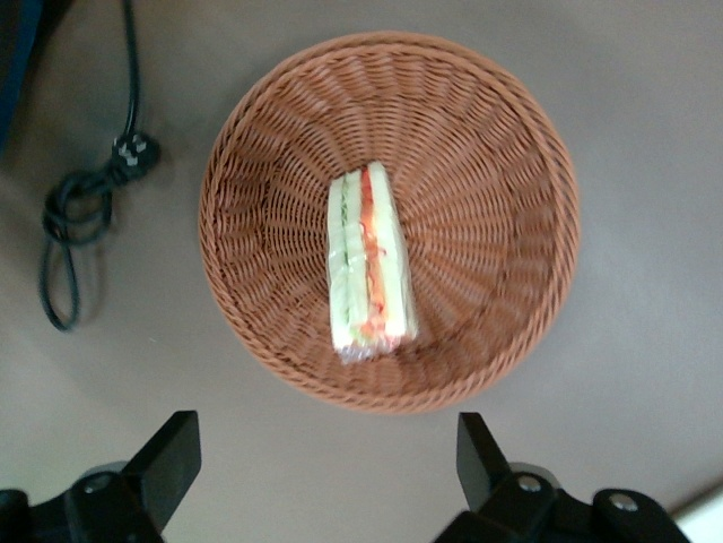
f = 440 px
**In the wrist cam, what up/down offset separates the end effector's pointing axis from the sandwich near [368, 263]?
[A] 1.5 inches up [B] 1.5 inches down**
[A] 1.5 inches up

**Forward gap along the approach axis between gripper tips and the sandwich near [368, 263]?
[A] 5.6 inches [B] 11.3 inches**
[A] 5.6 inches

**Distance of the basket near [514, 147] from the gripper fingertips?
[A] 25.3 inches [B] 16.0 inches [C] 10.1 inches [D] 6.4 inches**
[C] 10.1 inches

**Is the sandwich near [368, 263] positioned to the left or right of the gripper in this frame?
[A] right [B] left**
[A] right

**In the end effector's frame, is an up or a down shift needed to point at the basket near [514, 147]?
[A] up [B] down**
[A] up

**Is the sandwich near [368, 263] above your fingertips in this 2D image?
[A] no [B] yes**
[B] yes

